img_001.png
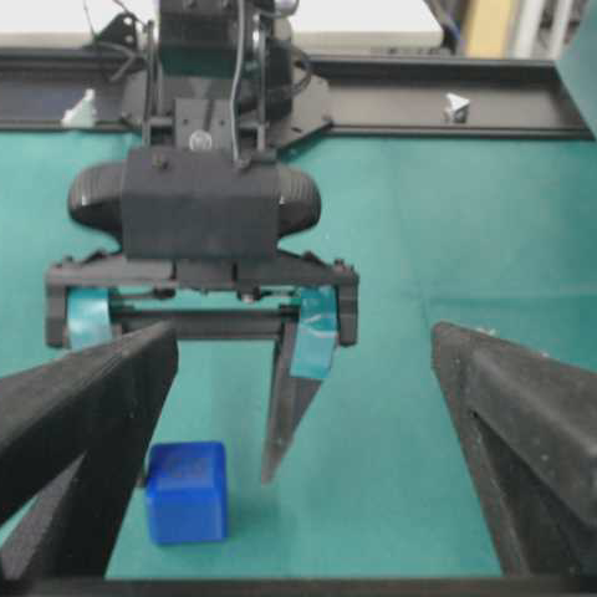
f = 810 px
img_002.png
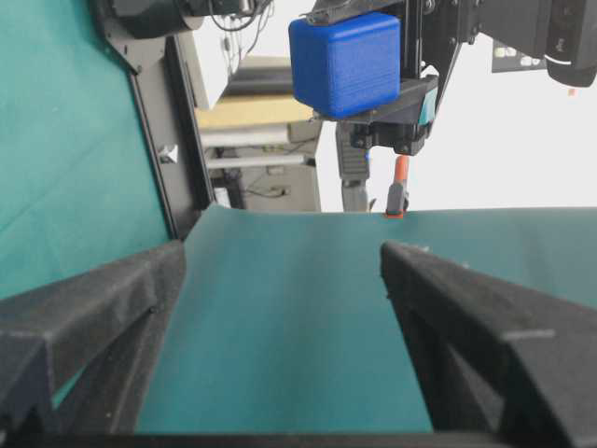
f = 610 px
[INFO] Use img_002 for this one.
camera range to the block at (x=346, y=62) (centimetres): 27
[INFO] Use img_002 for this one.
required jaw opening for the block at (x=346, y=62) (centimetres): 5
